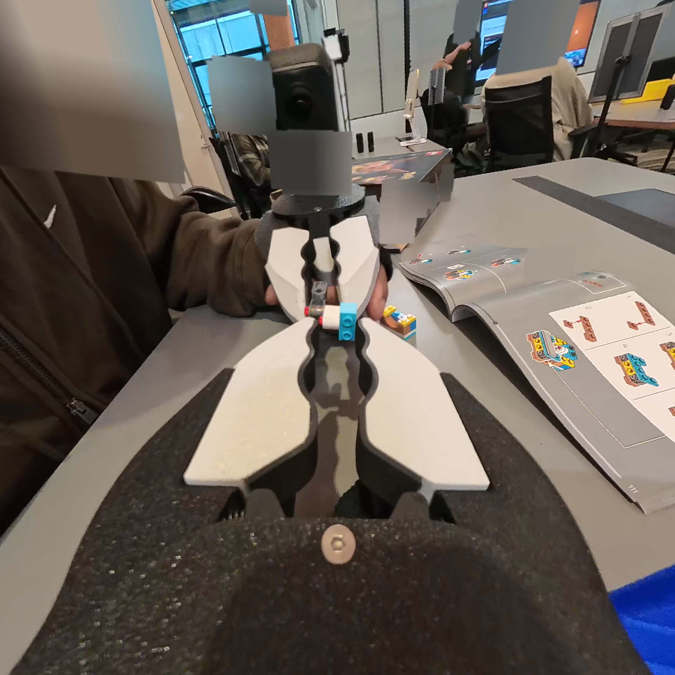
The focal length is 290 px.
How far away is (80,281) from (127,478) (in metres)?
0.270

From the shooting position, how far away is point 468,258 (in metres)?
0.356

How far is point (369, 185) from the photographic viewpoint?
1.519 ft

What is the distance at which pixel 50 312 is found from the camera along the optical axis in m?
0.228

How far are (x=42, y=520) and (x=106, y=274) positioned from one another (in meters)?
0.208

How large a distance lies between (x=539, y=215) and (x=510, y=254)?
19.3 cm

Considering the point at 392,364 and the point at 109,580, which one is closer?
the point at 109,580

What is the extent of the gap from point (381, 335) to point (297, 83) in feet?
0.555

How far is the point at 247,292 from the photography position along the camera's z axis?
330 millimetres

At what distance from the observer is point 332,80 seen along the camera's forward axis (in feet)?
0.587

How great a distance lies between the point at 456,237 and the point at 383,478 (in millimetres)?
434

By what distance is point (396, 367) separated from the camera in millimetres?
97

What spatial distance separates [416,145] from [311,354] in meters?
2.229

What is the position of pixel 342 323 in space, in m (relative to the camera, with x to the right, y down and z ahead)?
(0.003, -0.006, 0.137)

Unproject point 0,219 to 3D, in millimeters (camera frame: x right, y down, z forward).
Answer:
(-228, -80, 201)

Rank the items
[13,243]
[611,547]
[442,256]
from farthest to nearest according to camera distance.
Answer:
[442,256] > [13,243] > [611,547]

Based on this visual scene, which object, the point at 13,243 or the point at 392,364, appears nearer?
the point at 392,364

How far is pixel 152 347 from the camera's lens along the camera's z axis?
0.340 metres

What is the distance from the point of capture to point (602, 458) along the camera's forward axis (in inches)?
6.32

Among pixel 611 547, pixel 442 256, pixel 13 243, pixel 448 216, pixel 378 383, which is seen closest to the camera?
pixel 378 383

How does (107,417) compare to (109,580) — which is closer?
(109,580)

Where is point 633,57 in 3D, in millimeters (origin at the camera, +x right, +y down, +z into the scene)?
(1373, -1294, 1359)

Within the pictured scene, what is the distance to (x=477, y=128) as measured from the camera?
3.621 m
